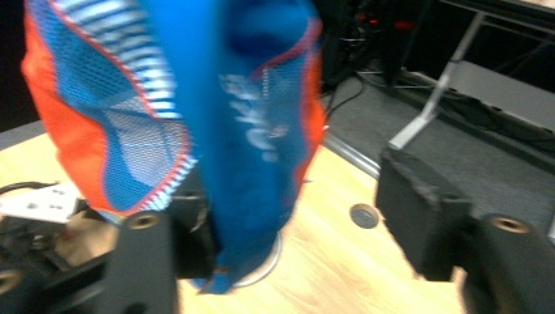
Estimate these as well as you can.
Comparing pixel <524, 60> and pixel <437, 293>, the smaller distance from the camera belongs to pixel <437, 293>.
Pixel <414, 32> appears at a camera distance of 146.9 centimetres.
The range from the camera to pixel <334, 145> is 62.3 centimetres.
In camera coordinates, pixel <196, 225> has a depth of 7.4 centimetres.
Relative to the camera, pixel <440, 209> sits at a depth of 6.8 centimetres.
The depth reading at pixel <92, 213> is 41.4 centimetres.
